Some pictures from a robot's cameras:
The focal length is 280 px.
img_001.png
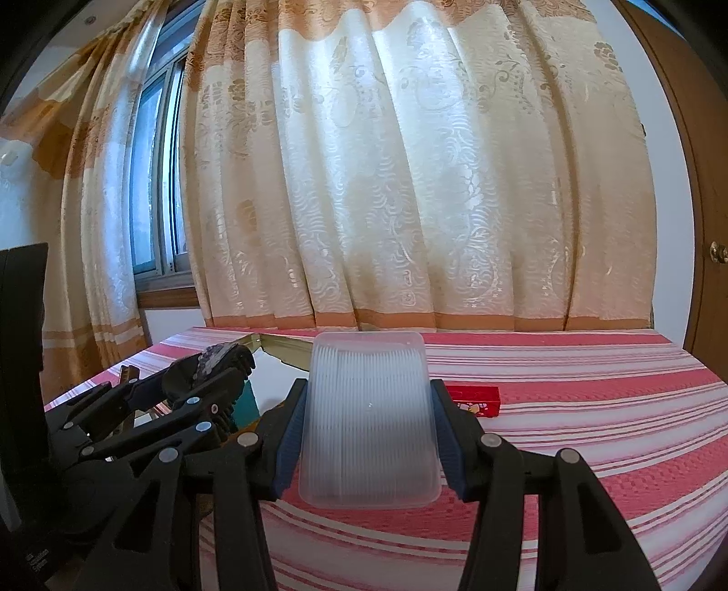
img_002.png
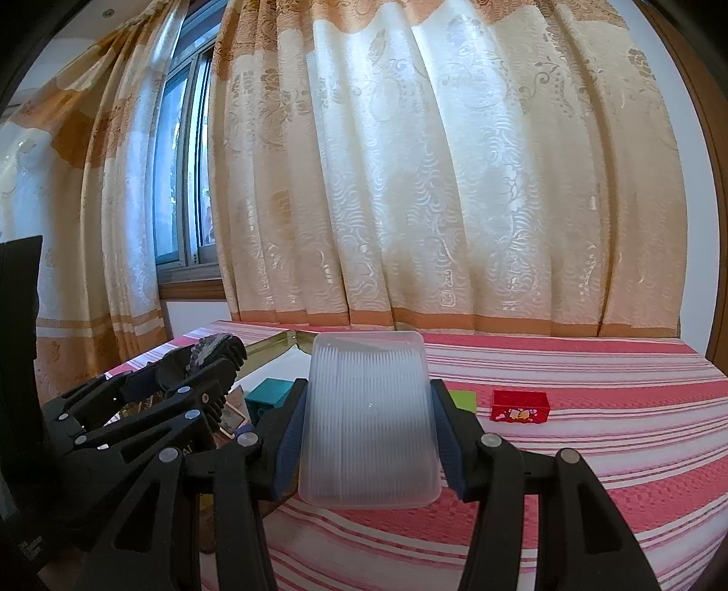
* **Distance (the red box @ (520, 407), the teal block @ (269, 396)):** 236 mm
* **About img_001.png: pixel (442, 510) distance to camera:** 161 mm
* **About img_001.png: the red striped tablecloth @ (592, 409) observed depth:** 227 mm
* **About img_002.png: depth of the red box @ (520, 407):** 239 mm
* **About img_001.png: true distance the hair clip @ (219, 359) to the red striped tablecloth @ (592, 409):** 367 mm
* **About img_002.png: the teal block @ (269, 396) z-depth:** 212 mm
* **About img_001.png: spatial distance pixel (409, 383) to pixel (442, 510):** 129 mm
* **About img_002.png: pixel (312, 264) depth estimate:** 551 mm
